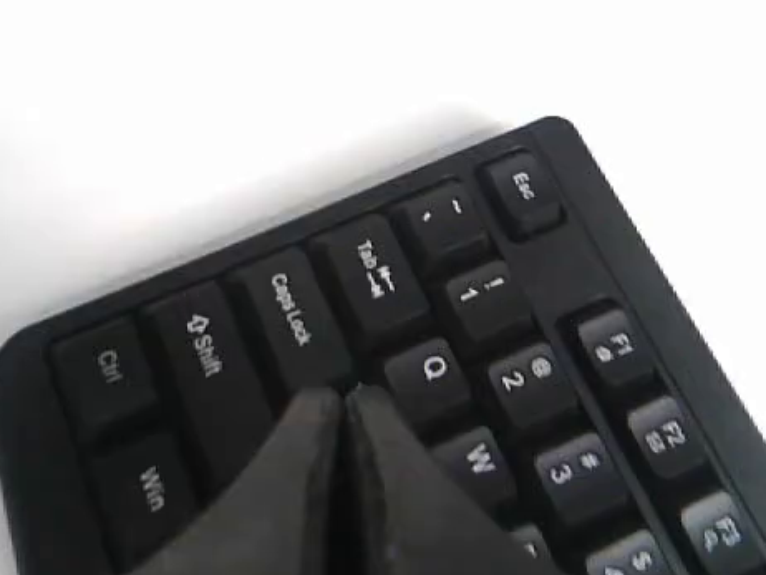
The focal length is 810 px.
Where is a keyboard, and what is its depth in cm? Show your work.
Location: (488, 285)
Edges: (11, 341), (745, 413)
Apparent span = √((745 - 11)² + (413 - 341)²) = 738 px
Physical span ≈ 14.7 cm
Depth = focal length × physical span / apparent span = 810 × 14.7 / 738 = 16.1 cm
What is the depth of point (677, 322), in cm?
16.9
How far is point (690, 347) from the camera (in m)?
0.167
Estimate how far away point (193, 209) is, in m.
0.191
